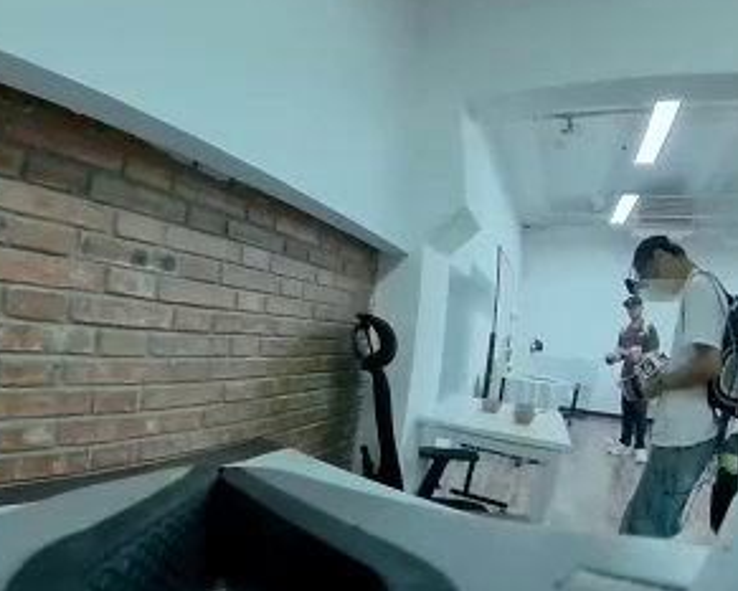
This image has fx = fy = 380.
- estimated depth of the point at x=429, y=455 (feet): 5.1
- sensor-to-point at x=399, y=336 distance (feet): 5.2
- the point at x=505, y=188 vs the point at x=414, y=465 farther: point at x=505, y=188
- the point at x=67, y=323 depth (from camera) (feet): 1.6
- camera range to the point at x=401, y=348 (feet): 5.2
